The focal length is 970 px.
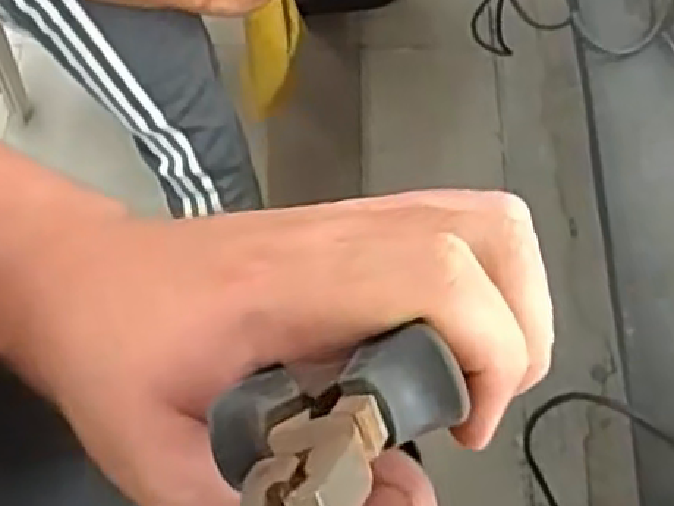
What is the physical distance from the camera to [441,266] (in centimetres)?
21.7

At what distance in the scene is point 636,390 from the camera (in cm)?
73.2

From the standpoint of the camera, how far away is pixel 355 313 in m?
0.223

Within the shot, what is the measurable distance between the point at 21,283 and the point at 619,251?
1.896ft

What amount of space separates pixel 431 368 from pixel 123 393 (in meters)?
0.085

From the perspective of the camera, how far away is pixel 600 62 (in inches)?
32.87

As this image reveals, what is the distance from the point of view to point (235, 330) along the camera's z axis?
0.774ft

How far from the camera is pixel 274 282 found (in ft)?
0.765

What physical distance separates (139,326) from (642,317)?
22.68 inches

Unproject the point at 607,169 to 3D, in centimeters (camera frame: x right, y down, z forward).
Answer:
(22.5, -7.0, 79.8)

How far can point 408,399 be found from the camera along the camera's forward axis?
217mm

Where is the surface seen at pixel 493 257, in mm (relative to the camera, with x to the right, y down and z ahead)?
(38, 1, 236)

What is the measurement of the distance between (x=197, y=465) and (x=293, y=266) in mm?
54

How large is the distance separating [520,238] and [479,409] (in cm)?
4.3

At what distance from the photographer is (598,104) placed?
0.819 metres

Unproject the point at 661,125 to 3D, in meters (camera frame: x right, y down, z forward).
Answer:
(0.275, -0.108, 0.807)

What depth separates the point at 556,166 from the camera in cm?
168.5
